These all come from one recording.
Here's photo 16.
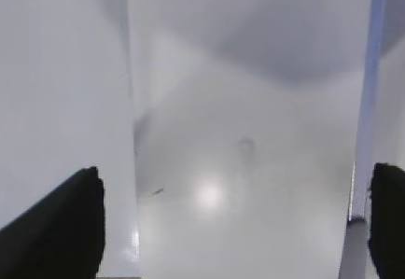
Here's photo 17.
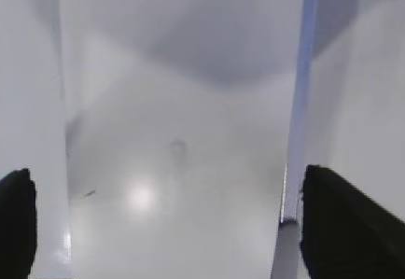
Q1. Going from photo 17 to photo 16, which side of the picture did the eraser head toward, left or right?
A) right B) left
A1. A)

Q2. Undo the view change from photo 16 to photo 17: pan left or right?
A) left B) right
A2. A)

